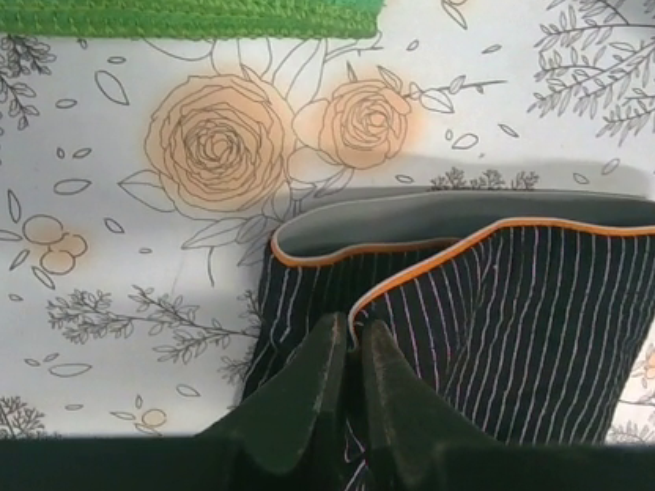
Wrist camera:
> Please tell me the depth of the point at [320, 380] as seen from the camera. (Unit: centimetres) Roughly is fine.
10 centimetres
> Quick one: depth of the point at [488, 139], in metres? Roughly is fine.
0.19 metres
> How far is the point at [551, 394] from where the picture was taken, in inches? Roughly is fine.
9 inches
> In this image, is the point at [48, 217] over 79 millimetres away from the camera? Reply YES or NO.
YES
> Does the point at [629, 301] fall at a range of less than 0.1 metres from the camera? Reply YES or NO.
NO
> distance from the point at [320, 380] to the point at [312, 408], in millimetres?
13 millimetres
